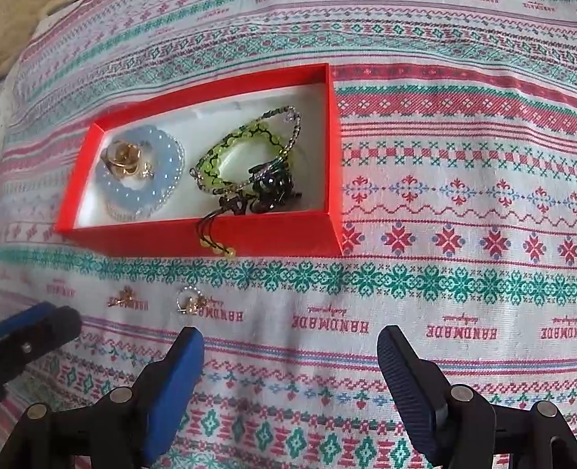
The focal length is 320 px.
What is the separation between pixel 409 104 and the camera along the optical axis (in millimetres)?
195

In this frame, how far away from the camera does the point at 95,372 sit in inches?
7.28

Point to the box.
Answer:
(191,238)

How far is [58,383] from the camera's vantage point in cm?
18.3

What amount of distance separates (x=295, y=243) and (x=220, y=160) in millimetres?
65

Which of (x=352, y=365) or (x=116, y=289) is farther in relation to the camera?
(x=116, y=289)

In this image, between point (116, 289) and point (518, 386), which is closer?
point (518, 386)

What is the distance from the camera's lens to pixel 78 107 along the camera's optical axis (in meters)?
0.285

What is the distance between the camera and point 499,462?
0.108 metres

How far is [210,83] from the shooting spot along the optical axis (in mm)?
174

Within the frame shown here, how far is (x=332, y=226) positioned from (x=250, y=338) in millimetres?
84

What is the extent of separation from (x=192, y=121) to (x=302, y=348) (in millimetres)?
156

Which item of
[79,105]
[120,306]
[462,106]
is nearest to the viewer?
[462,106]

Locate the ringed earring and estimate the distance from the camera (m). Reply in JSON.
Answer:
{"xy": [190, 300], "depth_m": 0.190}

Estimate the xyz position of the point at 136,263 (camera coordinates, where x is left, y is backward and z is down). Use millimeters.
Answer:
(110, -210, 20)

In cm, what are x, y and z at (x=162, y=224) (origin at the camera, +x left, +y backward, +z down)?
(6.1, -14.6, -0.5)

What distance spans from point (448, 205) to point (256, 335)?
0.134 meters

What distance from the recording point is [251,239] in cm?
15.8

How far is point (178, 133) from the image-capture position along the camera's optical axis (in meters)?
0.193
